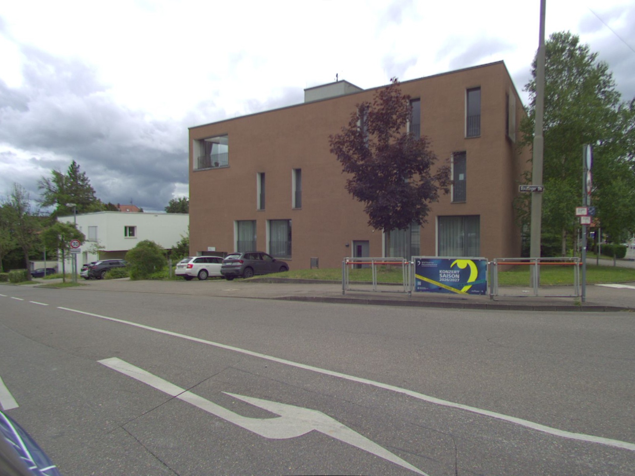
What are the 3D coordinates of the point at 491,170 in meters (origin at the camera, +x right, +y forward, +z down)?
(8.54, 19.16, -3.20)

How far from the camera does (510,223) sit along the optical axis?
21316 mm

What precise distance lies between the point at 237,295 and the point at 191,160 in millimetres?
19847

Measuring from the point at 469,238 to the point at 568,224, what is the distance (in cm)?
450

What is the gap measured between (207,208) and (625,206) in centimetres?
2580

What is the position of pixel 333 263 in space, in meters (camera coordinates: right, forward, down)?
(0.99, 24.34, 1.51)

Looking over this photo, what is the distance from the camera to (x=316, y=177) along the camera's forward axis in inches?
981

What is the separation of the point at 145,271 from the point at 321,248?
13.9 m

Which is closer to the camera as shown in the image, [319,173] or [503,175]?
[503,175]

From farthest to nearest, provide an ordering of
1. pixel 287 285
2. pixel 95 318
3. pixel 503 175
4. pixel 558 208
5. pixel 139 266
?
1. pixel 139 266
2. pixel 503 175
3. pixel 558 208
4. pixel 287 285
5. pixel 95 318

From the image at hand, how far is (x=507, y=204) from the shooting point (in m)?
20.3

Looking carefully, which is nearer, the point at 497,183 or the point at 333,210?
the point at 497,183

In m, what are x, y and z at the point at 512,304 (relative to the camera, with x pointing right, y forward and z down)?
(4.64, 9.29, 1.53)

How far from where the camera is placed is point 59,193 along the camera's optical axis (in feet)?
240

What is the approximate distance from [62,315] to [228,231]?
1866cm

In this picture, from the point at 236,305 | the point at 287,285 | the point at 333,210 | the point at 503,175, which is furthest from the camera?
the point at 333,210

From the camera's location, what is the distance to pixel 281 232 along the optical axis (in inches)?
1078

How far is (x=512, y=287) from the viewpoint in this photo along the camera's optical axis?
480 inches

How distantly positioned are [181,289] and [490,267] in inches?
563

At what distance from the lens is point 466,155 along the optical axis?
779 inches

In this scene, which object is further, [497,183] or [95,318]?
[497,183]

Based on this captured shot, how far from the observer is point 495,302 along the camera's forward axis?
31.0ft

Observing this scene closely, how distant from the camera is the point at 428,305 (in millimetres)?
9944
